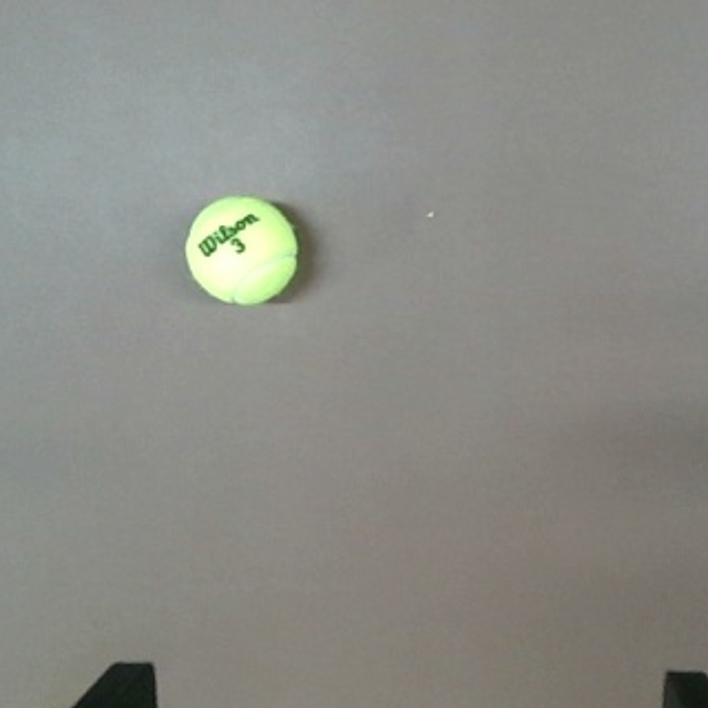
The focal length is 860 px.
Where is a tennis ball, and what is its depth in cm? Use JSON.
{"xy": [244, 251], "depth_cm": 52.5}
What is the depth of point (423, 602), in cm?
63.3
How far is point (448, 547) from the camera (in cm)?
62.4
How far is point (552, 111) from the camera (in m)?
0.56
